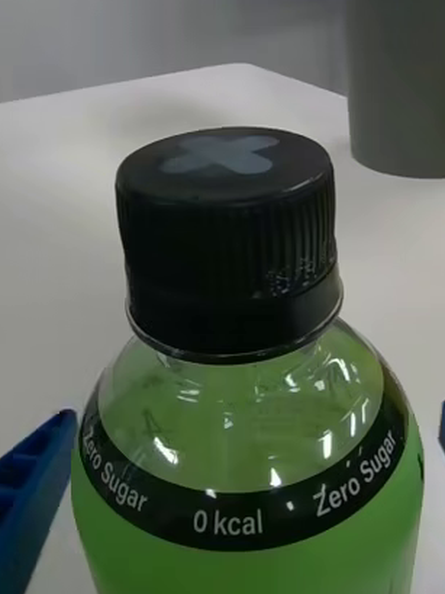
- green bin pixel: Not in the image
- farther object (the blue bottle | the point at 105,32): No blue bottle in view
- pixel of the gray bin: 444,39
